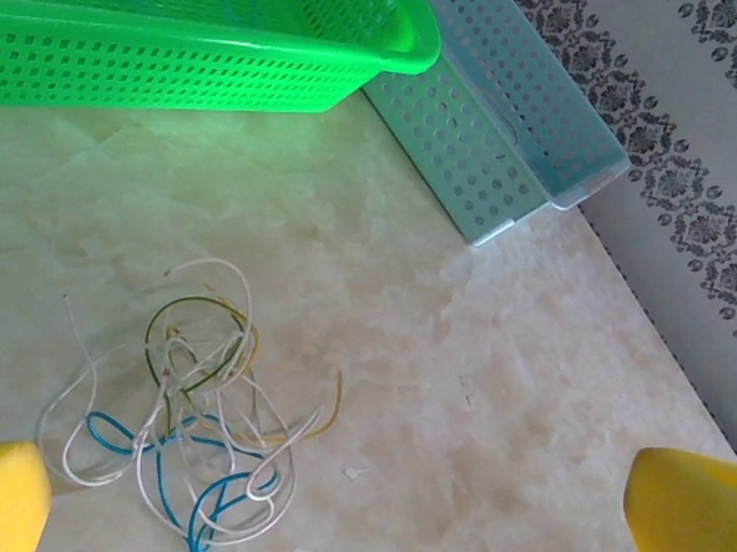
I need the actual distance from the surface at (491, 36) to the surface at (362, 481), not the on-screen one. Use a full sentence.
The direct distance between the surface at (491, 36) and the surface at (362, 481) works out to 48.7 cm.
For the surface at (491, 36) and the surface at (114, 267), how much farther from the camera is the first? Use a full sentence.
Subtracting the depth of the surface at (114, 267) from that of the surface at (491, 36) gives 32.6 cm.
the depth at the surface at (257, 157)? Use a full sentence.
The camera sees the surface at (257, 157) at a depth of 38.6 cm.
Quick one: the surface at (185, 375) nearer the lens than the surface at (728, 59)? Yes or no?
yes
